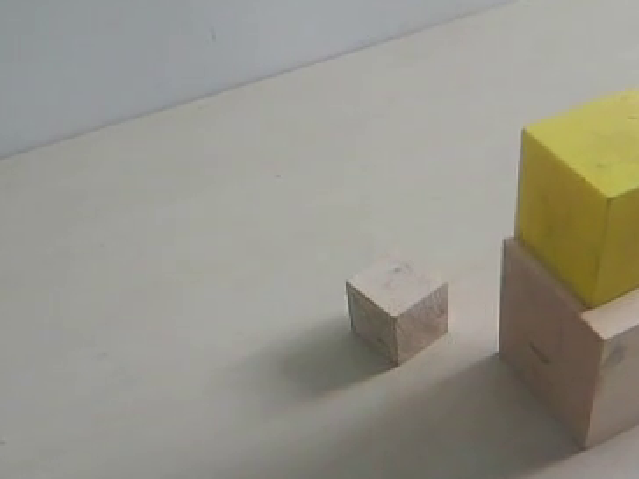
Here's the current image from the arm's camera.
[request] Someone told to hand over the right one of the yellow cube located at (x=617, y=179) and the small wood cube located at (x=399, y=307), as seen in this photo, gives the yellow cube located at (x=617, y=179). Was that wrong?
[reply] No.
[request] From the camera's view, which of the two is not the rightmost: the yellow cube located at (x=617, y=179) or the small wood cube located at (x=399, y=307)?
[reply] The small wood cube.
